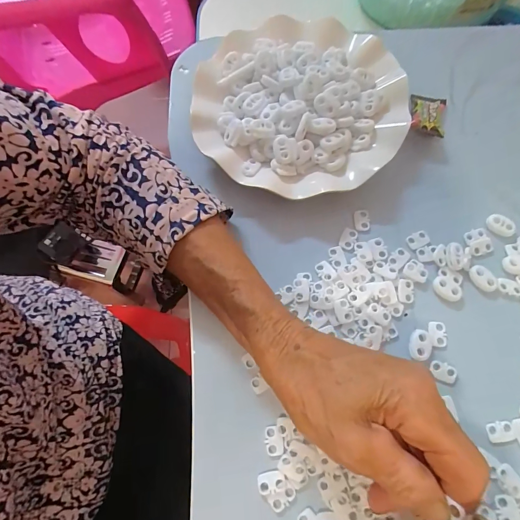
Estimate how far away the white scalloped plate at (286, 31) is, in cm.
29.6
